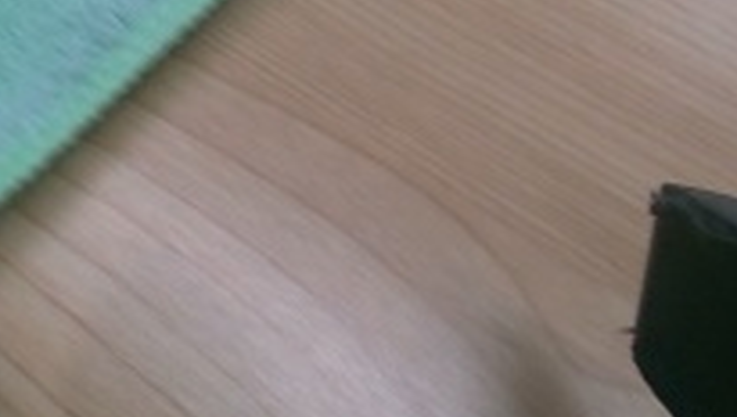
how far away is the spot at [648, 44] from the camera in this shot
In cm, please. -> About 15.2 cm.
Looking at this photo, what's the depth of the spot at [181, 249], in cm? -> About 12.1 cm.
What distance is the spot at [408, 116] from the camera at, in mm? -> About 138 mm.
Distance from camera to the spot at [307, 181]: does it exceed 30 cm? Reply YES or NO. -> NO.
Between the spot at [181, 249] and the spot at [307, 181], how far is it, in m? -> About 0.024 m.
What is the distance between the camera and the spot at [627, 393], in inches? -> About 4.8 in.
